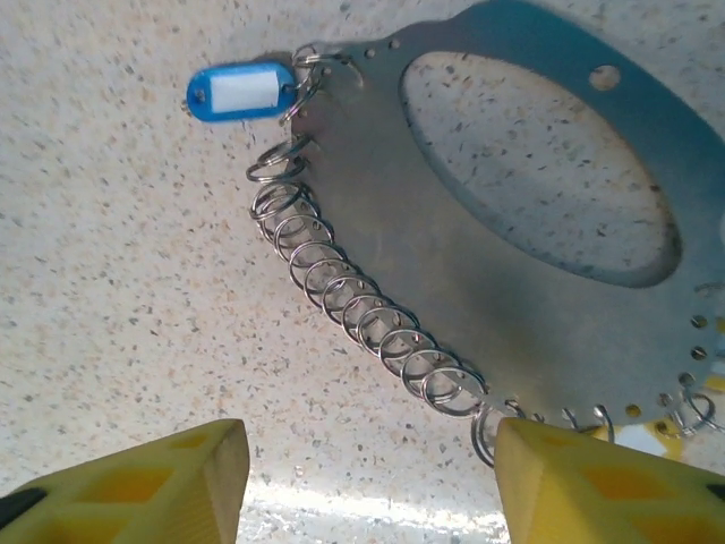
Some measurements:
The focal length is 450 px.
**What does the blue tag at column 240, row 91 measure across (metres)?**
I'd estimate 0.022 m.

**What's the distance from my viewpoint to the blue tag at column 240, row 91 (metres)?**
Close to 0.181 m.

